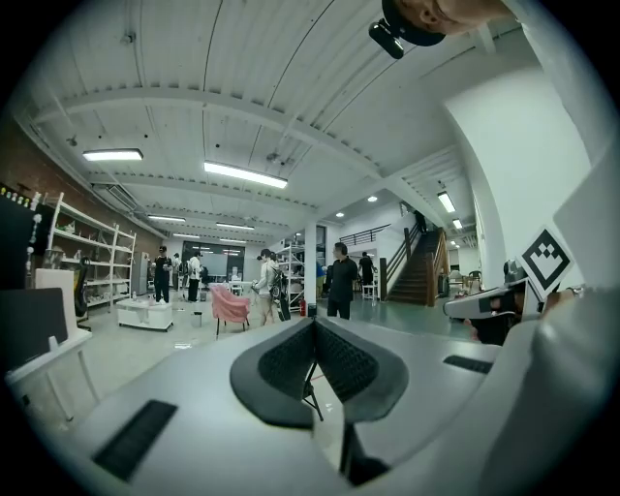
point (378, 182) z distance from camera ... 2.31 m
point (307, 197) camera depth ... 3.32 m
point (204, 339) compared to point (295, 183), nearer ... Point (204, 339)
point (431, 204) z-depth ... 3.28 m
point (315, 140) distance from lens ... 1.51 m
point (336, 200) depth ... 3.24 m
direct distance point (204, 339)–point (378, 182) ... 3.88 m
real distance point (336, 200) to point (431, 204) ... 2.68 m
